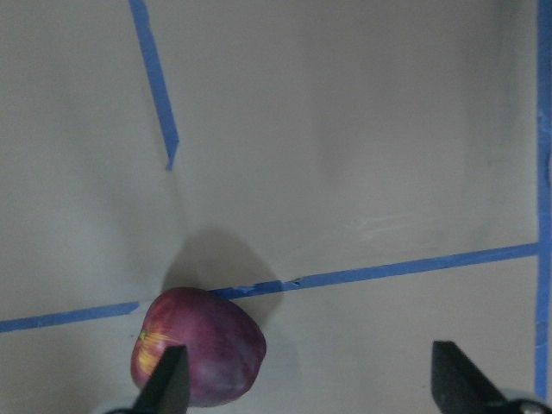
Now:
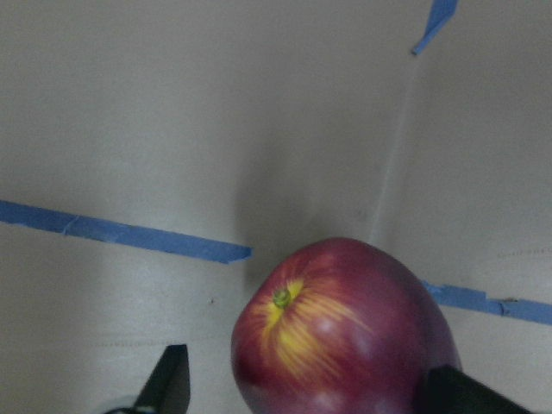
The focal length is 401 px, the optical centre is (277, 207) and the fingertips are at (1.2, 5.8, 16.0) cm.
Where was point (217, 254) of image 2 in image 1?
[122, 311]
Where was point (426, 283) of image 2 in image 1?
[243, 286]
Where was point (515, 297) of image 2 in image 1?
[300, 276]
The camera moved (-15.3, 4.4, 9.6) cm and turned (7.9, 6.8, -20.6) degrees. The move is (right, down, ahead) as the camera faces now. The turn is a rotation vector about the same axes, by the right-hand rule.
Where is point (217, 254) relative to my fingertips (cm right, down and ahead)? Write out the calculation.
Same point in image 1: (122, 311)
Lens distortion: small
Without the rotation = (122, 311) rotated by (-7.9, -6.8, 20.6) degrees = (17, 302)
Parallax in x = 17 - 217 = -200 px
Pixels from centre = 17 - 277 = -260 px
Depth = (focal length · move right - pixels from centre · move ahead) / parallax = (401 · (-15.3) - (-260) · 9.6) / (-200) = (-6135.3 - (-2496)) / (-200) = -3639.3 / (-200) = 18.2 cm
Right of the camera = (x - centre x) · depth / focal length = (217 - 277) · 18.2 / 401 = -2.7 cm
Down from the camera = (y - centre y) · depth / focal length = (254 - 207) · 18.2 / 401 = 2.1 cm
Offset = (right, down, depth) - fingertips = (-2.7, 2.1, 18.2) - (1.2, 5.8, 16.0) = (-3.9, -3.7, 2.2) cm
Is that point where the fingertips would close? no
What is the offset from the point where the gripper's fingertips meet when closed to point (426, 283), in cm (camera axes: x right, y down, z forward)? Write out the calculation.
Same point in image 1: (243, 286)
Lens distortion: small
Without the rotation = (243, 286) rotated by (-7.9, -6.8, 20.6) degrees = (156, 320)
Parallax in x = 156 - 426 = -270 px
Pixels from centre = 156 - 277 = -121 px
Depth = (focal length · move right - pixels from centre · move ahead) / parallax = (401 · (-15.3) - (-121) · 9.6) / (-270) = (-6135.3 - (-1161.6)) / (-270) = -4973.7 / (-270) = 18.4 cm
Right of the camera = (x - centre x) · depth / focal length = (426 - 277) · 18.4 / 401 = 6.8 cm
Down from the camera = (y - centre y) · depth / focal length = (283 - 207) · 18.4 / 401 = 3.5 cm
Offset = (right, down, depth) - fingertips = (6.8, 3.5, 18.4) - (1.2, 5.8, 16.0) = (5.6, -2.3, 2.4) cm
Is that point where the fingertips would close? no
